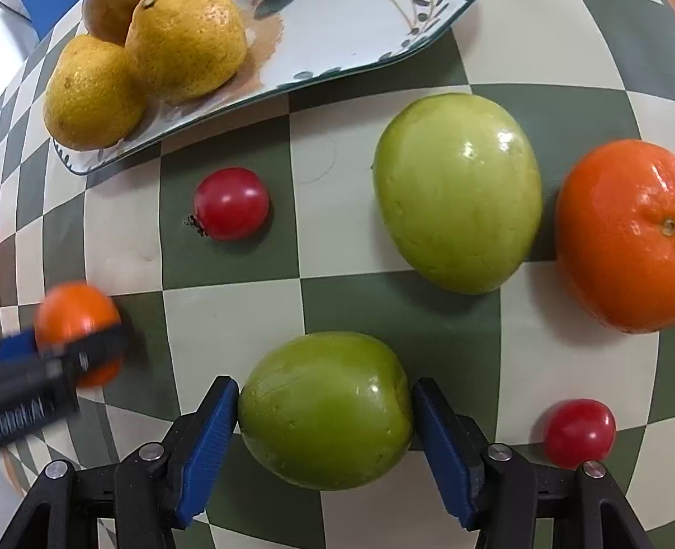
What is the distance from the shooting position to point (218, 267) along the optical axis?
15.5cm

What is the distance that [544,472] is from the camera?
0.209 feet

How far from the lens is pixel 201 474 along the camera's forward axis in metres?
0.069

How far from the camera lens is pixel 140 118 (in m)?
0.147

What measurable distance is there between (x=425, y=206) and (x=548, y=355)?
0.083m

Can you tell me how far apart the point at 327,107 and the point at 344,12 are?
5.1 centimetres

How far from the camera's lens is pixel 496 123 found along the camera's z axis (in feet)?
0.266

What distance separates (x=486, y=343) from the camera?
0.122m

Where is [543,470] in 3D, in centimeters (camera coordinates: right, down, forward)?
(5.2, 4.8, 6.4)

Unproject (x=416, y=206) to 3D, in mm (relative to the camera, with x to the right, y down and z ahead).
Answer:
(20, -18, 87)

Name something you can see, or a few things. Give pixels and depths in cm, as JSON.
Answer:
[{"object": "smooth green apple", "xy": [324, 409], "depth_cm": 8.9}]

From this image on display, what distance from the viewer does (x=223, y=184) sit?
128 mm

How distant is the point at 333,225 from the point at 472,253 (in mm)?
66

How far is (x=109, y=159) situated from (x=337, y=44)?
0.125 m

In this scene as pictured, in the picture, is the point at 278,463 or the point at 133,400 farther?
the point at 133,400

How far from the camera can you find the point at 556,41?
106 mm

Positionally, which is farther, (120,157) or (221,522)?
(221,522)

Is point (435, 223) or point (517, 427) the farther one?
point (517, 427)
